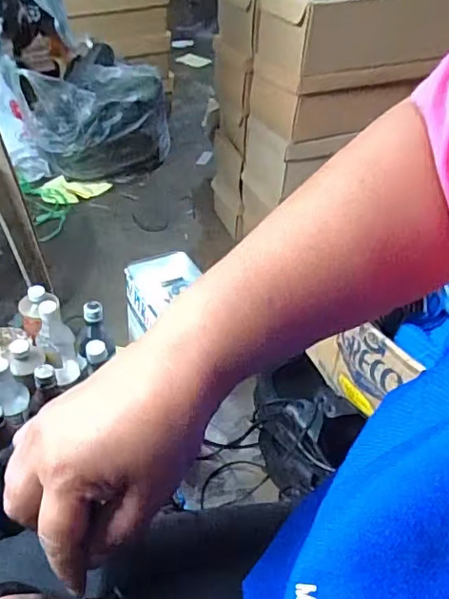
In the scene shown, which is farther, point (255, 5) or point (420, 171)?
point (255, 5)

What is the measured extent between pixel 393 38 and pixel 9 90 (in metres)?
0.998

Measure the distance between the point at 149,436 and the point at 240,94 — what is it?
1094 mm

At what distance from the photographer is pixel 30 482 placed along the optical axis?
0.786 feet

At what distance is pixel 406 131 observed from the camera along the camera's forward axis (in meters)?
0.313

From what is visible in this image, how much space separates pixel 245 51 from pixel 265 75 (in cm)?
9.9

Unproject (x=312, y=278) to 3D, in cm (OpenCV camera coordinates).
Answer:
(4.0, -0.7, 28.5)

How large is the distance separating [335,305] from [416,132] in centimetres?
9.2

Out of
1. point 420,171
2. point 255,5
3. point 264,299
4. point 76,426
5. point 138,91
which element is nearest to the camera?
point 76,426

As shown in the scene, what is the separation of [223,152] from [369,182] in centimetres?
112.4

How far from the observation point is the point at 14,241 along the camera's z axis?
0.992m

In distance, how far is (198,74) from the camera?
2136 millimetres

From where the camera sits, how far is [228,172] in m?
1.385

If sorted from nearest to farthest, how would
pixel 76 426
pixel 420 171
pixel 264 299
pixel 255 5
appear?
1. pixel 76 426
2. pixel 264 299
3. pixel 420 171
4. pixel 255 5

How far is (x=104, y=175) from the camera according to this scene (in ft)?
5.135

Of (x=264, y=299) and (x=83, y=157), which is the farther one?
(x=83, y=157)

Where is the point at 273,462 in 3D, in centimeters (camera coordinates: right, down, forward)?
(7.2, 25.6, 83.2)

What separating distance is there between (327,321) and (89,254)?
43.28 inches

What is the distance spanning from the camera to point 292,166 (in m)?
1.107

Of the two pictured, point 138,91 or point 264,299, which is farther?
point 138,91

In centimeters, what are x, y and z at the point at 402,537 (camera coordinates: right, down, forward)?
(5.2, 7.2, 16.3)

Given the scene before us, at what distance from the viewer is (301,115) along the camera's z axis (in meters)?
1.056

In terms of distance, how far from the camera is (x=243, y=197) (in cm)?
128.8
